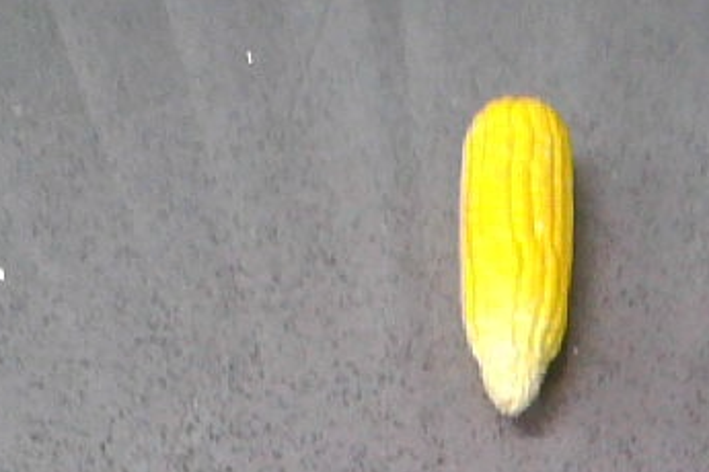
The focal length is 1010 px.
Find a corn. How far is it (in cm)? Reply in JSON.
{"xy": [516, 171], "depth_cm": 43.3}
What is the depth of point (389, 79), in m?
0.58
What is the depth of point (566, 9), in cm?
63.5
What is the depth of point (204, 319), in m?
0.44
